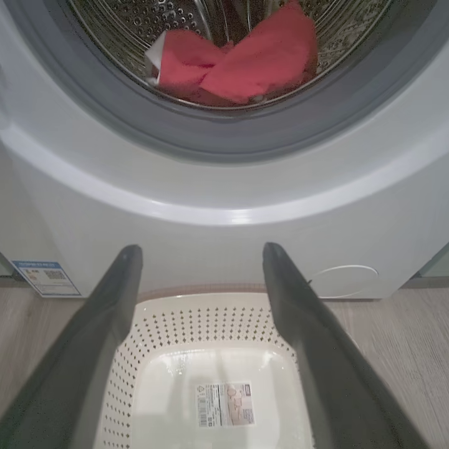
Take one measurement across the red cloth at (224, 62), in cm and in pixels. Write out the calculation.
Real size: about 16.8 cm
Edges: (159, 78), (315, 41)
Apparent size = sqrt((315 - 159)^2 + (78 - 41)^2) = 160 px
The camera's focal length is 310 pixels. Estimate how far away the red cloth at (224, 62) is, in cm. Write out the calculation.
Distance from the camera = focal length * real size / apparent size = 310 * 16.8 / 160 = 32.5 cm
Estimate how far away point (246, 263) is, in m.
0.448
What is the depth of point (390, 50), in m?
0.253
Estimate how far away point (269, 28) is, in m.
0.304
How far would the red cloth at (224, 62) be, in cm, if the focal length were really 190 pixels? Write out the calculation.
Distance from the camera = focal length * real size / apparent size = 190 * 16.8 / 160 = 19.9 cm
